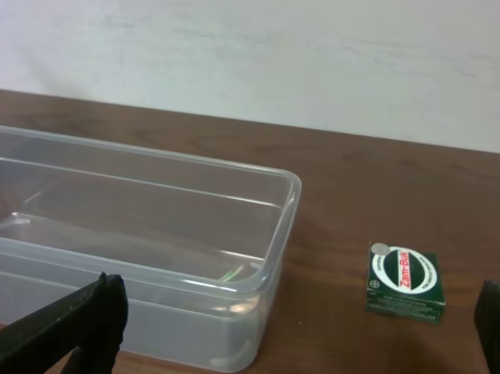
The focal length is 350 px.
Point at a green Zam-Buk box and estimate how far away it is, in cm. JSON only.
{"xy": [404, 285], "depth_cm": 29.2}
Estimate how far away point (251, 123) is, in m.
0.622
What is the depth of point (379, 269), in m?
0.306
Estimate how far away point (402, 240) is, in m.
0.383
